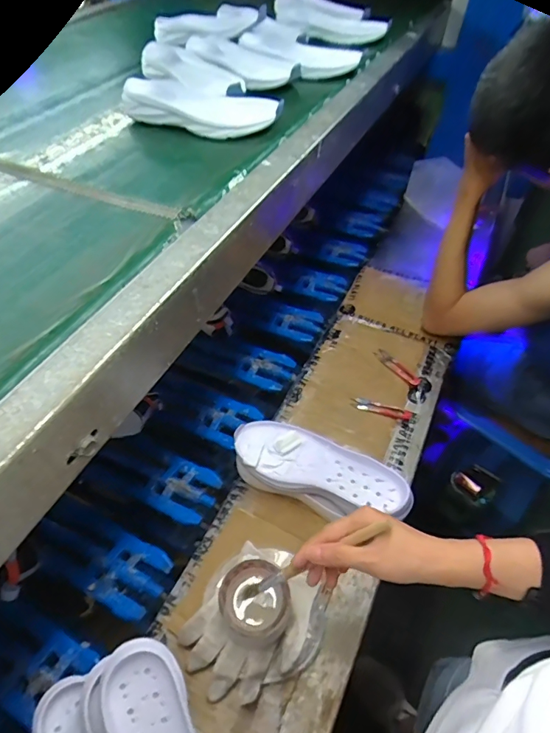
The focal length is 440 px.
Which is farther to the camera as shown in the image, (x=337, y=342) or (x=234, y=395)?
(x=234, y=395)

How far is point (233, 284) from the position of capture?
493 millimetres

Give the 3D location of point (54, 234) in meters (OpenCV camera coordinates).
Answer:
(-0.218, -0.130, 0.435)

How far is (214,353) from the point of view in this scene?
3.071 ft

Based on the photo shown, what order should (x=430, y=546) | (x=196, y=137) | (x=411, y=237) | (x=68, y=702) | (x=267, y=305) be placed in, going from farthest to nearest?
(x=411, y=237)
(x=267, y=305)
(x=196, y=137)
(x=68, y=702)
(x=430, y=546)

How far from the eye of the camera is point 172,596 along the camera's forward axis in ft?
1.858

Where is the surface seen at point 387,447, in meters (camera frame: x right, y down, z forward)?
(0.180, 0.131, 0.709)

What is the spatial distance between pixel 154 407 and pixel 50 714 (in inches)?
16.88

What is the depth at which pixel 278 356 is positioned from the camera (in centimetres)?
87.0

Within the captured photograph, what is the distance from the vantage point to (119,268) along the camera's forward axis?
1.307ft

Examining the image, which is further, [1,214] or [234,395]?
[234,395]

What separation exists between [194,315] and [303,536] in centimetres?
35.7

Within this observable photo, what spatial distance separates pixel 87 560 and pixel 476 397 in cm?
82.0

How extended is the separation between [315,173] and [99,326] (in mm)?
406

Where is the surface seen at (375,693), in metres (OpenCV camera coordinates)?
(0.228, 0.741, 1.001)

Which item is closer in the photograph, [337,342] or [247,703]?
[247,703]

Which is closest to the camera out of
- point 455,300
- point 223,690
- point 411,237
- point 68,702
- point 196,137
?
point 68,702

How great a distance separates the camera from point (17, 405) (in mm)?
300

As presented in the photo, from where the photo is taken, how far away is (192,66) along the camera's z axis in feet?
2.309

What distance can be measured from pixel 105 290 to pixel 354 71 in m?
0.638

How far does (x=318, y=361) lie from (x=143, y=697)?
1.810 ft

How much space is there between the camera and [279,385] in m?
0.834

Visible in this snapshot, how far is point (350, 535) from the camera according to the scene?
1.337 feet
